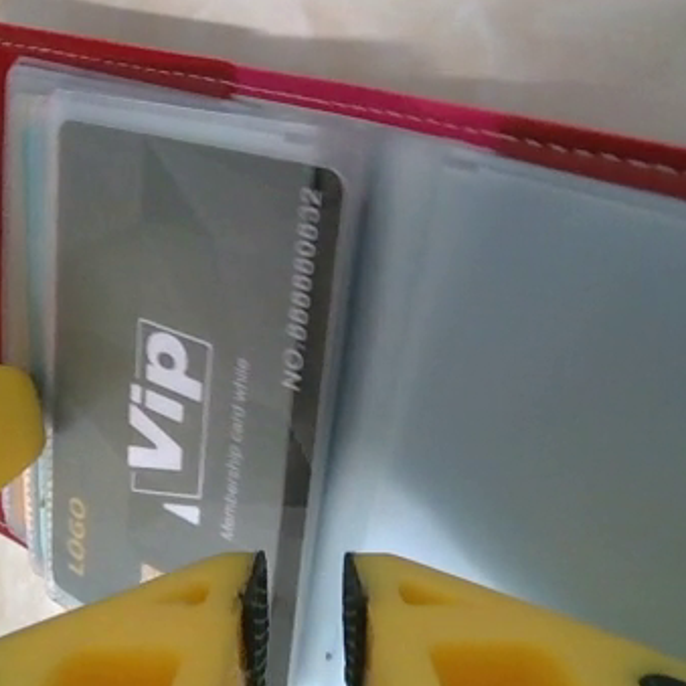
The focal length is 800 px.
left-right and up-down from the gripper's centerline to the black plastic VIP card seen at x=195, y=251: 16 mm to the left and 28 mm up
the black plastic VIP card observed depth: 114 mm
